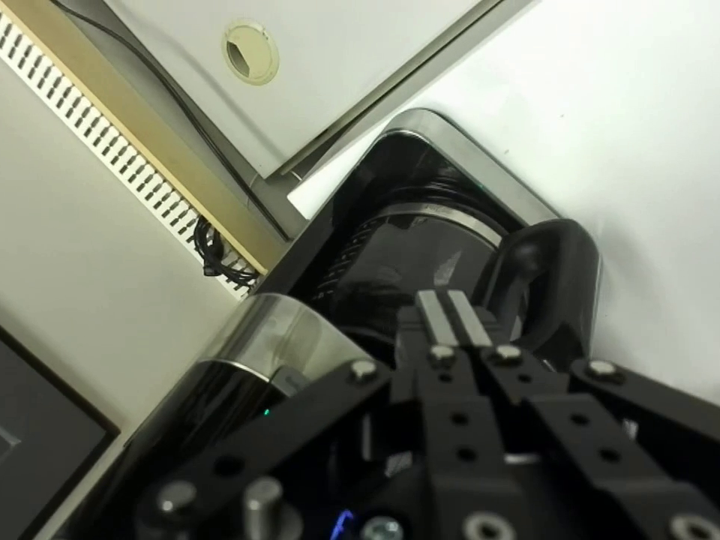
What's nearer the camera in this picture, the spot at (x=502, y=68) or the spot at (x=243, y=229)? Looks like the spot at (x=502, y=68).
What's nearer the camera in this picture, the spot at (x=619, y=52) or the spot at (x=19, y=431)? Looks like the spot at (x=619, y=52).
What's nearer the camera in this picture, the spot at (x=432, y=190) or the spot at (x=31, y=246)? Looks like the spot at (x=432, y=190).
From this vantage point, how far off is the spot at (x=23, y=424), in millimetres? Roughly 432 mm from the viewpoint.
